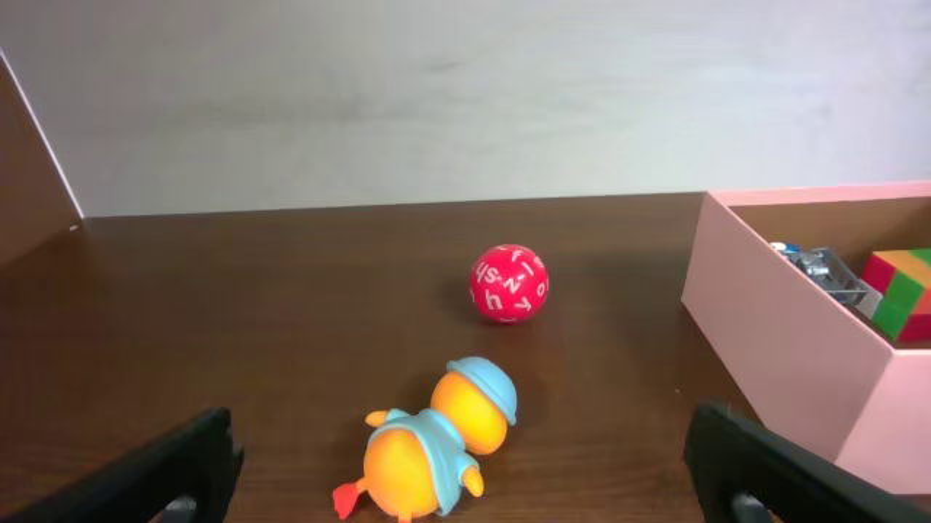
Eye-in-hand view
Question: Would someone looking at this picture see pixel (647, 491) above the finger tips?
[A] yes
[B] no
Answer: [B]

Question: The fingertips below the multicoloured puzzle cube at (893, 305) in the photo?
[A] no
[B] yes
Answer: [B]

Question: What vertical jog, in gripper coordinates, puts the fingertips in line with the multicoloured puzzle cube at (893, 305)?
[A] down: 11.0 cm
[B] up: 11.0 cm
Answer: [A]

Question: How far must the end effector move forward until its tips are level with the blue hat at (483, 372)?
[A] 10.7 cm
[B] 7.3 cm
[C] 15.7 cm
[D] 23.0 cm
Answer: [C]

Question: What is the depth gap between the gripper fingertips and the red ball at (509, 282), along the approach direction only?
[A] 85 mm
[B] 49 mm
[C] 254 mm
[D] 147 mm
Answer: [C]

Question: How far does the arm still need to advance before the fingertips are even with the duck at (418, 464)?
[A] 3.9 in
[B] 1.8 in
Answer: [A]

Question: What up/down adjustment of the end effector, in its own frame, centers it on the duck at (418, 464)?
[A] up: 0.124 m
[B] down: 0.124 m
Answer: [B]

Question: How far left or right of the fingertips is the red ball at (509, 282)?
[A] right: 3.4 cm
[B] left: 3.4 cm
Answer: [A]

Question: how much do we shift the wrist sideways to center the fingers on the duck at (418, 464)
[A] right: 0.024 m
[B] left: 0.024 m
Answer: [B]

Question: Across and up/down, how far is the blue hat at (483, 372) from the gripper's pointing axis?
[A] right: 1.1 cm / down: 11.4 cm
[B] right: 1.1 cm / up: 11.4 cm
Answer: [A]

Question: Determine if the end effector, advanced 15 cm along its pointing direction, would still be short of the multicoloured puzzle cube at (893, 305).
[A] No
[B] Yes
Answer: [B]

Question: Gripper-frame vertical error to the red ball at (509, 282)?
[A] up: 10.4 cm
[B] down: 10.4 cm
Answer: [B]

